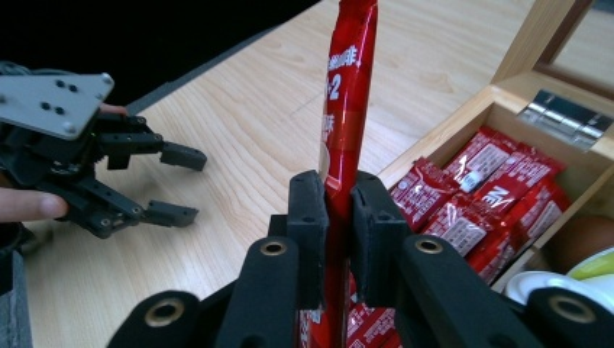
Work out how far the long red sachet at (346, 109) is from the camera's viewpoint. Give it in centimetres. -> around 8.7 centimetres
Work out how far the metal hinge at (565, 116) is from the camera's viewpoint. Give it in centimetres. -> around 17.5 centimetres
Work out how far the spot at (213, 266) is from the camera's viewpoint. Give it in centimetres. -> around 25.0 centimetres
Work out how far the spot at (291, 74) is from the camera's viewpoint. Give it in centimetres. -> around 36.9 centimetres
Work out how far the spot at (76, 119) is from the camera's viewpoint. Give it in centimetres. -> around 19.7 centimetres
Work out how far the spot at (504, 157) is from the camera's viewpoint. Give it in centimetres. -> around 19.3 centimetres
